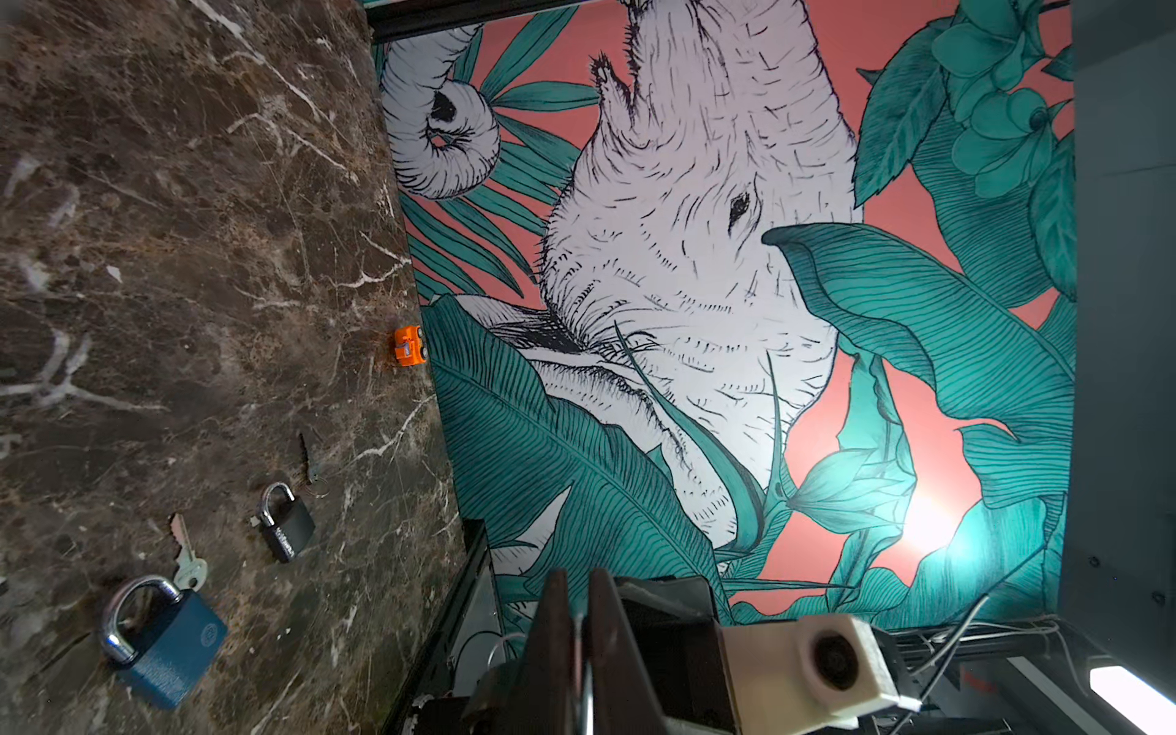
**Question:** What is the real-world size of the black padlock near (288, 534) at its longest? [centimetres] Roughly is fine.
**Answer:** 5 cm.

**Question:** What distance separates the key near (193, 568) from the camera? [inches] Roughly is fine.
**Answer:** 9 in.

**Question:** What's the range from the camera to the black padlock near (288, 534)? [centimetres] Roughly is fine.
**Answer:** 29 cm.

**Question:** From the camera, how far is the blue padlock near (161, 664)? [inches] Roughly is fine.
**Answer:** 8 in.

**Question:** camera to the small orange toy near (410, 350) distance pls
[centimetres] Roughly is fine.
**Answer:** 48 cm.

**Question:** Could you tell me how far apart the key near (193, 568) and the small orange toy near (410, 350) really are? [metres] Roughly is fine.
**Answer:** 0.28 m.

